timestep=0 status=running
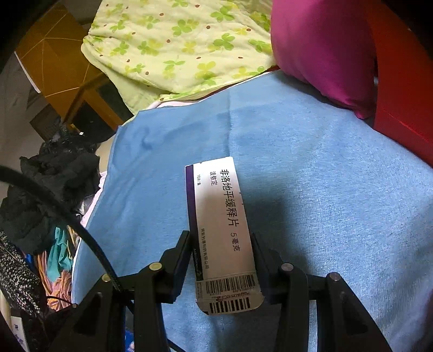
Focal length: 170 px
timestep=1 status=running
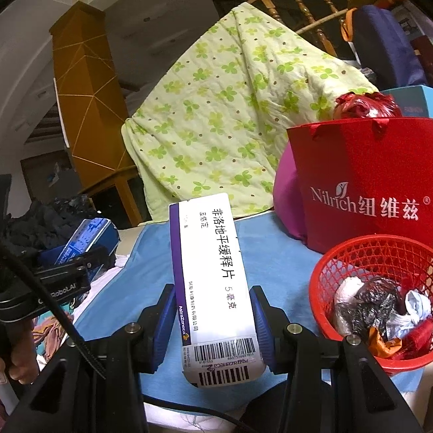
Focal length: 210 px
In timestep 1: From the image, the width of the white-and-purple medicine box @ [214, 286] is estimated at 4 cm.
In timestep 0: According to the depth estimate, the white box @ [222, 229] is 11 cm from the camera.
